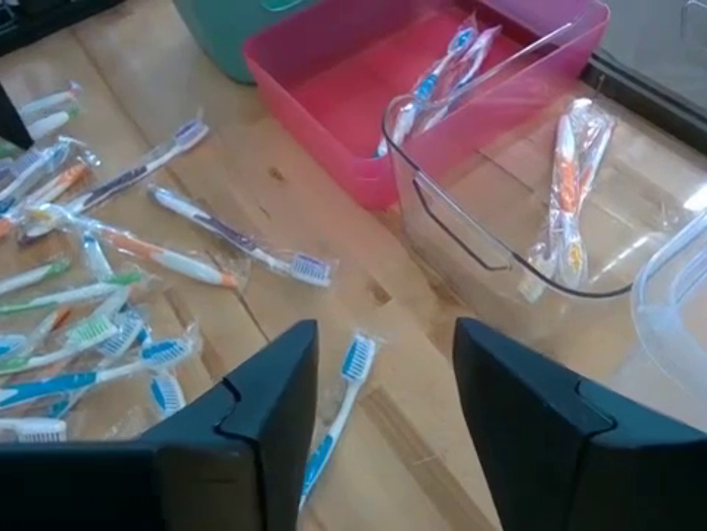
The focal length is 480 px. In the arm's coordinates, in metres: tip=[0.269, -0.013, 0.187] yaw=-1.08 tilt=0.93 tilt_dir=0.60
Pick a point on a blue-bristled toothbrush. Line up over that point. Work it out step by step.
Blue-bristled toothbrush: pixel (165, 353)
Going straight down, the gripper lands at: (422, 477)
Gap right in the image ≈ -0.153 m
Gap up in the image ≈ 0.069 m
Image right, in the arm's axes = (cos(yaw), sin(yaw)) = (cos(-1.08), sin(-1.08)) = (0.471, -0.882)
Image up, in the arm's axes = (-sin(yaw), cos(yaw)) = (0.882, 0.471)
Move = gap right × image right + gap up × image up = -0.153 × (0.471, -0.882) + 0.069 × (0.882, 0.471) = (-0.011, 0.167) m
Target = tip + move = (0.269, -0.013) + (-0.011, 0.167) = (0.258, 0.154) m
Distance to move = √((-0.011)² + 0.167²) = 0.167 m
Lined up before the move (within 0.02 m)? 0.167 ≥ 0.02, so no
